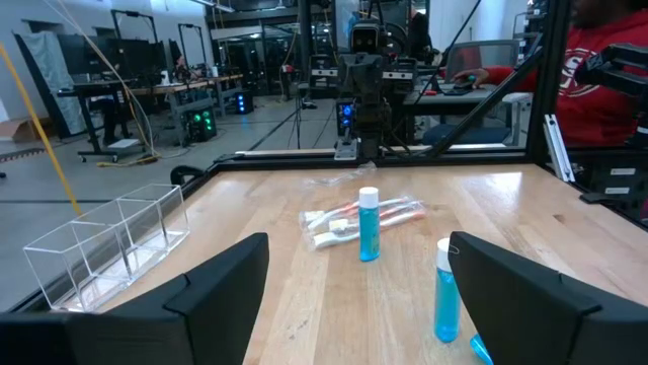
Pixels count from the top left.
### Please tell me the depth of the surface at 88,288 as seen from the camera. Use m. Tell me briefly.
The surface at 88,288 appears at a camera distance of 0.39 metres.

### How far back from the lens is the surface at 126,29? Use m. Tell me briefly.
The depth of the surface at 126,29 is 4.17 metres.

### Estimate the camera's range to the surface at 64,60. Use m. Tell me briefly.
The surface at 64,60 appears at a camera distance of 3.48 metres.

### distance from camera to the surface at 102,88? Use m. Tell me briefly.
From where the picture was taken, the surface at 102,88 is about 3.56 metres away.

